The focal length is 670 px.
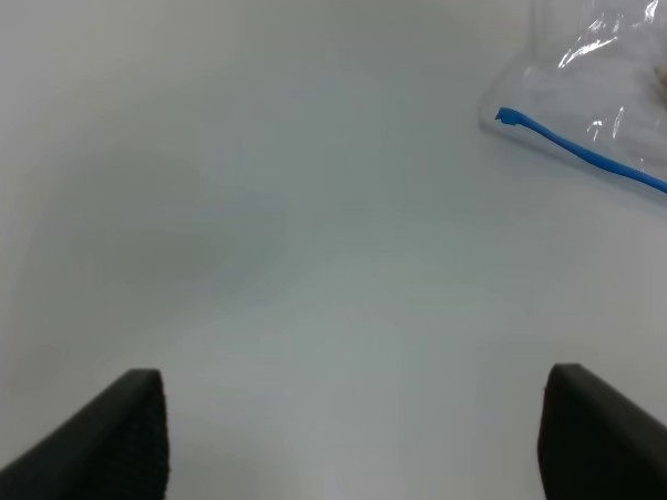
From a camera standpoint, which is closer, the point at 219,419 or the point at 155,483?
the point at 155,483

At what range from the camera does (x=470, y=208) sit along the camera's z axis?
0.45 m

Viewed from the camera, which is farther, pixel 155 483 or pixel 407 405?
pixel 407 405

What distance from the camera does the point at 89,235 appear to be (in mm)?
414

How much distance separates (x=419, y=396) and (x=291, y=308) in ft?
0.29

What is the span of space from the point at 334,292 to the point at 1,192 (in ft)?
0.71

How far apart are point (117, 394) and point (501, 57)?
18.90 inches

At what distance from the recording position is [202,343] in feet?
1.26

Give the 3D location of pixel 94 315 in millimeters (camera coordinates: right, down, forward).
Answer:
(-136, 37, 387)

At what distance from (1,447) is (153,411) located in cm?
27.7

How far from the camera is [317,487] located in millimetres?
345

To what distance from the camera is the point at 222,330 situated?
388 millimetres

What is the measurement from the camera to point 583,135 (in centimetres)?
49.0

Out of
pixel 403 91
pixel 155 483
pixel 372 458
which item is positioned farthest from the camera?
pixel 403 91

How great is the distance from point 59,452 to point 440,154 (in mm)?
404

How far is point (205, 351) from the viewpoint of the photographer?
1.249 ft

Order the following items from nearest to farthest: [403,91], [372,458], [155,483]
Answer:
1. [155,483]
2. [372,458]
3. [403,91]

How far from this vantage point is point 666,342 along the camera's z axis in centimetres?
40.2

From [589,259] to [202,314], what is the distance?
0.805 feet

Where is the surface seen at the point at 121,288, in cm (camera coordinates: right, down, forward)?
(-12.4, 2.3, 39.7)

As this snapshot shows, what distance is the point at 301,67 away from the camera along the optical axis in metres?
0.50

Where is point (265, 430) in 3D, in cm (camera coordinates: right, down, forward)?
(-3.6, 9.6, 35.9)

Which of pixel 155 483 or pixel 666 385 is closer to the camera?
pixel 155 483
